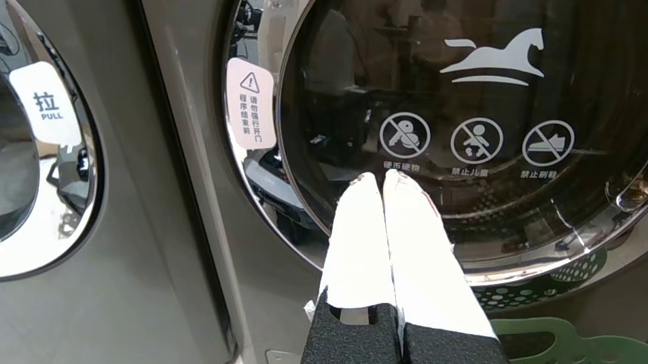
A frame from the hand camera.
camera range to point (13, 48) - 0.50 metres.
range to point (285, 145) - 0.49 metres.
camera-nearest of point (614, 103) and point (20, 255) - Point (614, 103).
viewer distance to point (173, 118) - 0.58 metres.
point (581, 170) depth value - 0.49 metres.
